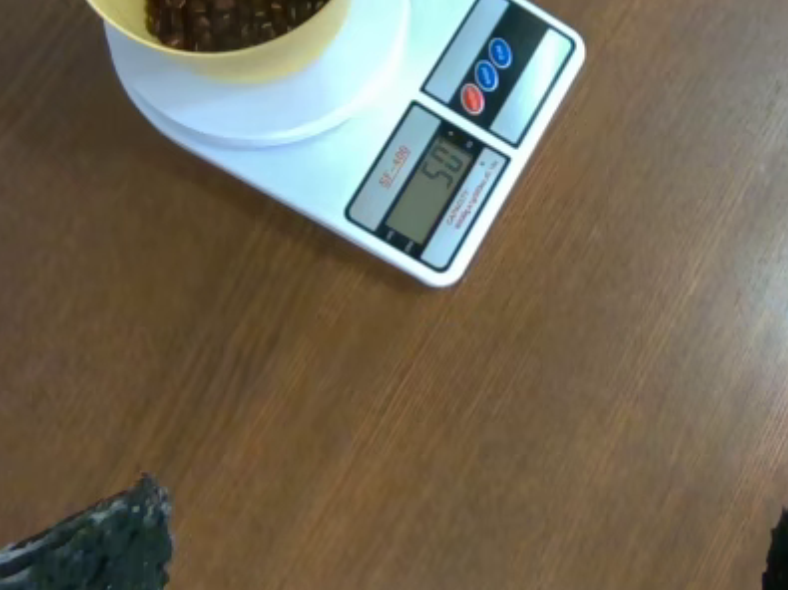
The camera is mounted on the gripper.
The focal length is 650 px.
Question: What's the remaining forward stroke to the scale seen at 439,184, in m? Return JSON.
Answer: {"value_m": 0.235}

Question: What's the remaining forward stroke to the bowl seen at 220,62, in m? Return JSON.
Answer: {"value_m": 0.200}

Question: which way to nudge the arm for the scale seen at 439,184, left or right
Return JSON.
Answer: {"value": "left"}

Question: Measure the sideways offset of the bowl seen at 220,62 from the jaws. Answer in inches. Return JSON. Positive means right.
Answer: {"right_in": -4.0}

